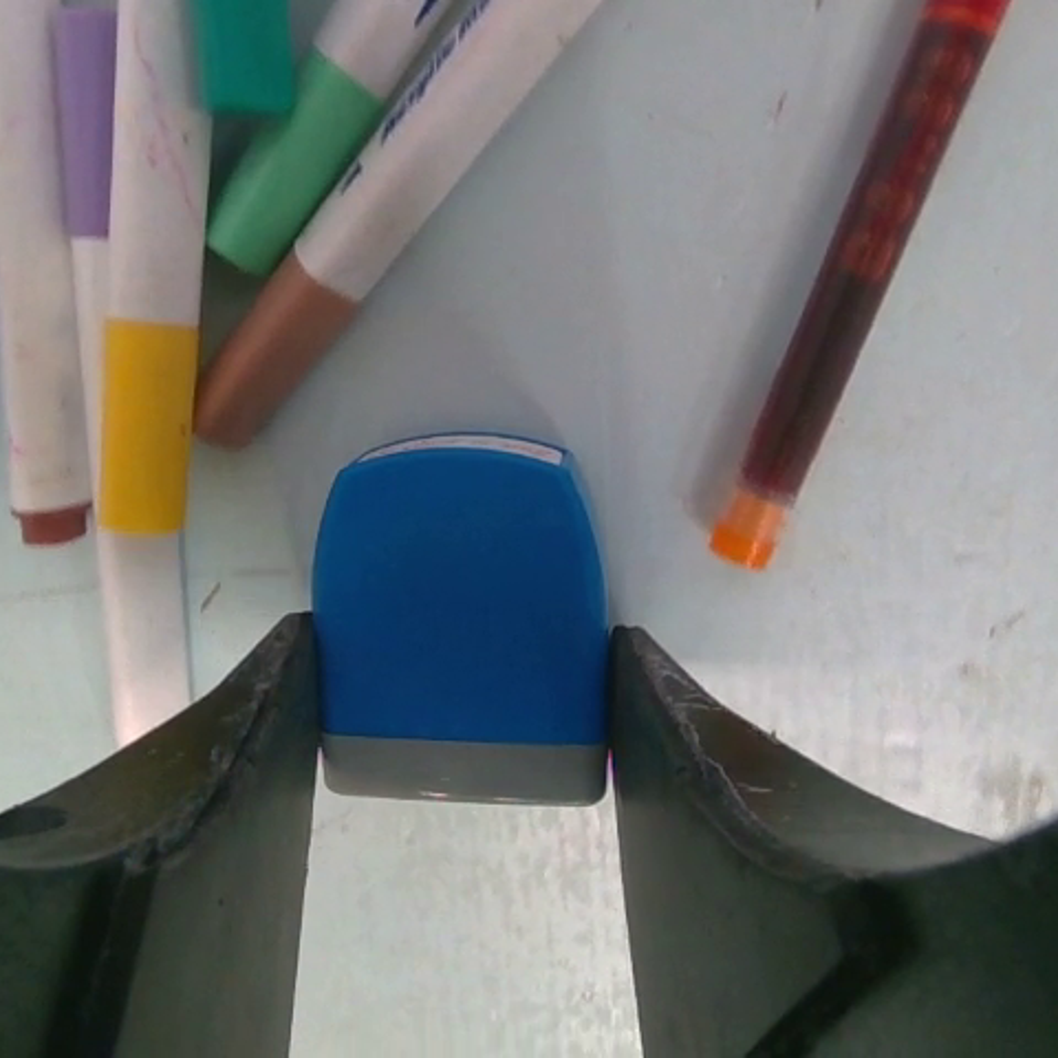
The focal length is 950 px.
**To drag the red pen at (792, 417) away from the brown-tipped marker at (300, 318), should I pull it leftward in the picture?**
no

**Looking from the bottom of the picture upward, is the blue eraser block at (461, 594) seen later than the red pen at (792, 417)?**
no

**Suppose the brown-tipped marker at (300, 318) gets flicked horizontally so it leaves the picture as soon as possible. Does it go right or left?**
left

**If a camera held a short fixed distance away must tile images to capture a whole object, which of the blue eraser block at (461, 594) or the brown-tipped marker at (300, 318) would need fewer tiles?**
the brown-tipped marker

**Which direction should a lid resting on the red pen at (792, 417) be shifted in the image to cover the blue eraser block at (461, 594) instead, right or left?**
left

